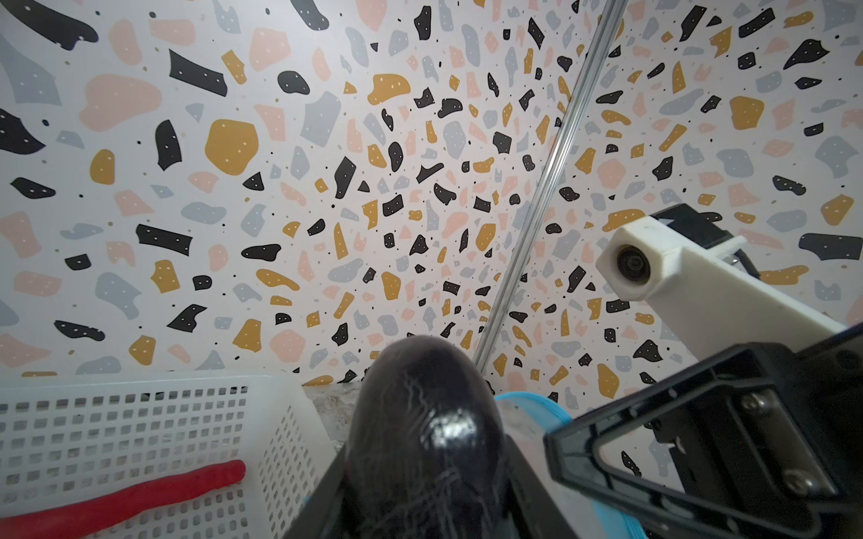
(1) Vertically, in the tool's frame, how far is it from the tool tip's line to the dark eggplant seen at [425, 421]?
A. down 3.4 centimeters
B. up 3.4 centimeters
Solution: B
